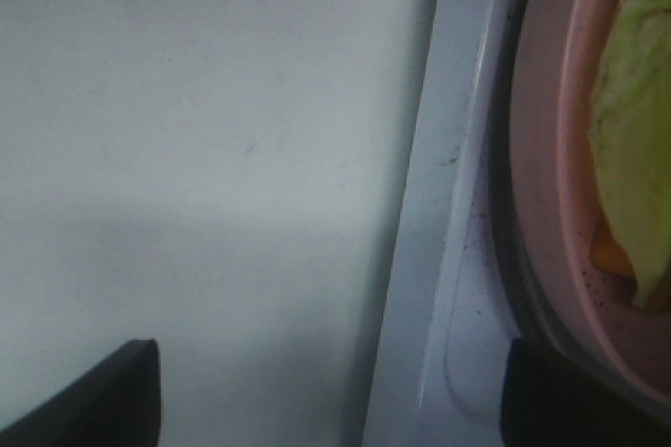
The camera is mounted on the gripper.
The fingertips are 103 mm off the table.
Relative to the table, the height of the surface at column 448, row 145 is 43 mm.
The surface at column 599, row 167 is 72 mm above the table.
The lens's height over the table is 203 mm.
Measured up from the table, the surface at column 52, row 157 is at 0 mm.
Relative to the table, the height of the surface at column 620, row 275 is 69 mm.
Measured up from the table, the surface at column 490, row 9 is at 51 mm.
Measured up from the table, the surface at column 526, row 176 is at 77 mm.
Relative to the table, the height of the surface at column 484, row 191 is 48 mm.
